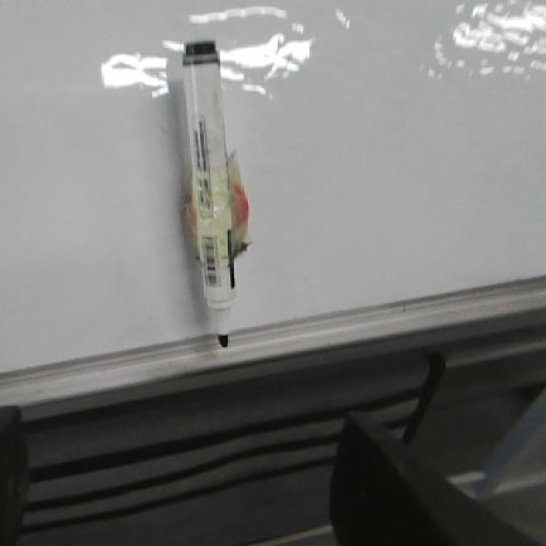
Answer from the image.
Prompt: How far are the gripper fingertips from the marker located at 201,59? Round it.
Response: 7 inches.

